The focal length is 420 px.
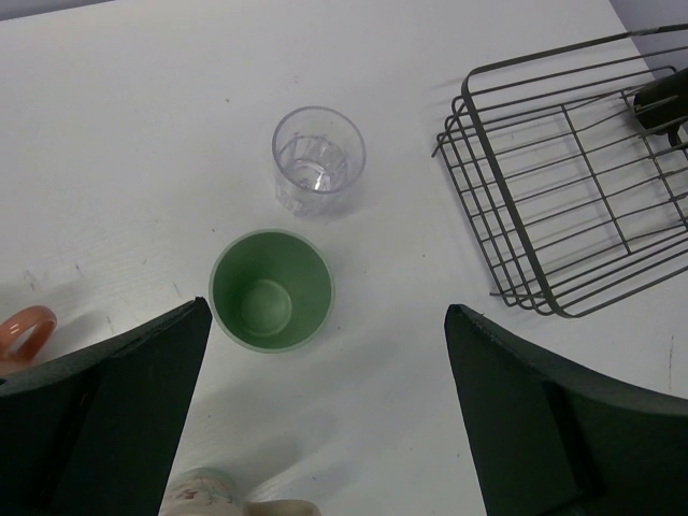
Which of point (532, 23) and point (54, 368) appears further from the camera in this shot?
point (532, 23)

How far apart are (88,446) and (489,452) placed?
0.091 meters

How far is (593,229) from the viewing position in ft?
1.741

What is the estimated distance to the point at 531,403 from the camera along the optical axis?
0.271 feet

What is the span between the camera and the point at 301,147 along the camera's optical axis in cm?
42.9

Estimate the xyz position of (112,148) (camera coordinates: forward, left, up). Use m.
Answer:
(0.412, 0.227, 0.111)

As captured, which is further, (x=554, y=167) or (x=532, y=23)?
(x=532, y=23)

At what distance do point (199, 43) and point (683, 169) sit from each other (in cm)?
66.2

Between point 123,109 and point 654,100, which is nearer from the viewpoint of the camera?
point 123,109

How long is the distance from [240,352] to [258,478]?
11.6cm

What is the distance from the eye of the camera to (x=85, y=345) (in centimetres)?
37.1

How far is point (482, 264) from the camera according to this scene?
0.483 meters

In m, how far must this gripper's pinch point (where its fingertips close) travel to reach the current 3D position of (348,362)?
0.287

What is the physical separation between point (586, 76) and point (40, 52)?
26.34 inches

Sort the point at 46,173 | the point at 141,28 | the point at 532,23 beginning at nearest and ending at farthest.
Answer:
the point at 46,173 < the point at 141,28 < the point at 532,23

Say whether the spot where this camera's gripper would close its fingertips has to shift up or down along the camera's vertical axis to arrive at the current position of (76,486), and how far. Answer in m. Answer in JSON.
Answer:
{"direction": "down", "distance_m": 0.025}

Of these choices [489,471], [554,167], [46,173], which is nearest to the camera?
[489,471]

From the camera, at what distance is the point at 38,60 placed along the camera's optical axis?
0.413m

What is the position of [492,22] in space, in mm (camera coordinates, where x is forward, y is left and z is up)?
(566, -204, 325)

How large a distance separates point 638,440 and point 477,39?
60.9 centimetres

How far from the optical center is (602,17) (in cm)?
62.0

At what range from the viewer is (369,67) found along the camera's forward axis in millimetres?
503

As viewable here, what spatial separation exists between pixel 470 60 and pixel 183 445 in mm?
552

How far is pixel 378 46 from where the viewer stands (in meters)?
0.513

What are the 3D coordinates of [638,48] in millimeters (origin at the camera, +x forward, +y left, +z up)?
(634, -450, 323)

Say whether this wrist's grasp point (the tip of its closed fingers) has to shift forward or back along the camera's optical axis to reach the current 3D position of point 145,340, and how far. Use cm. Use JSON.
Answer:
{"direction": "back", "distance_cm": 4.5}

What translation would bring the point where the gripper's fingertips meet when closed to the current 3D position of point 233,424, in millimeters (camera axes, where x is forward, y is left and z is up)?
(237, 94, -133)
